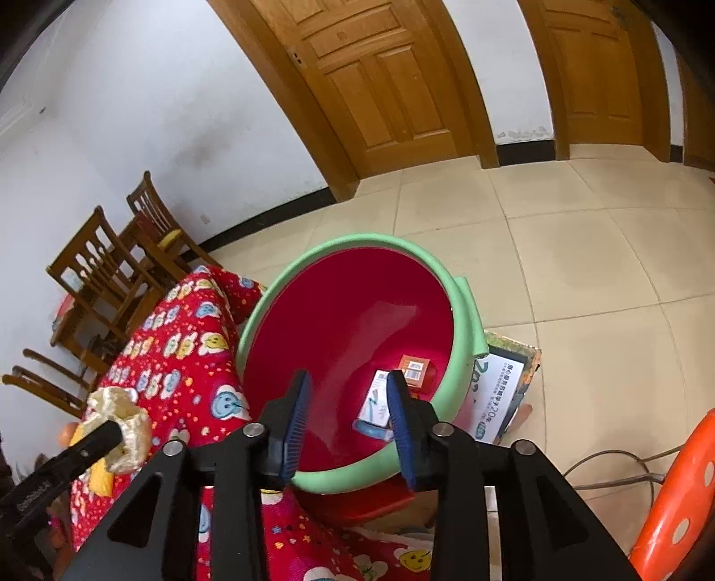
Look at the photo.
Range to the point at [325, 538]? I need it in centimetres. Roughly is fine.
12 cm

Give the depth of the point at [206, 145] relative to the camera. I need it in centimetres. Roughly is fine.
141 cm

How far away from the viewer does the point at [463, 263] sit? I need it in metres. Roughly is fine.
0.92 m

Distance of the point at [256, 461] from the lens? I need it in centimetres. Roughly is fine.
7 cm

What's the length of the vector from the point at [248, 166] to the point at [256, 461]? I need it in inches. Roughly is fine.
73 in

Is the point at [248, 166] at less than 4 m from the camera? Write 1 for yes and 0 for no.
1

